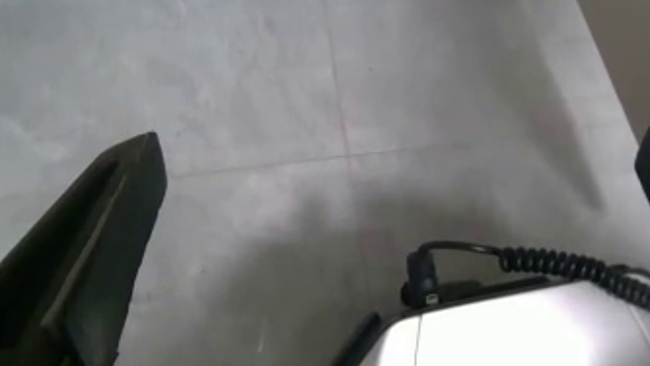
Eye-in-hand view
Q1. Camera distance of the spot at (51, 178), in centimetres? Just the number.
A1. 73

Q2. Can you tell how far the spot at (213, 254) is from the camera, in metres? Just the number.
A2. 0.74

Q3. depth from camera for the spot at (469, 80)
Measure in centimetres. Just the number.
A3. 82

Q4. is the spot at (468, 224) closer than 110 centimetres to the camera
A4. yes

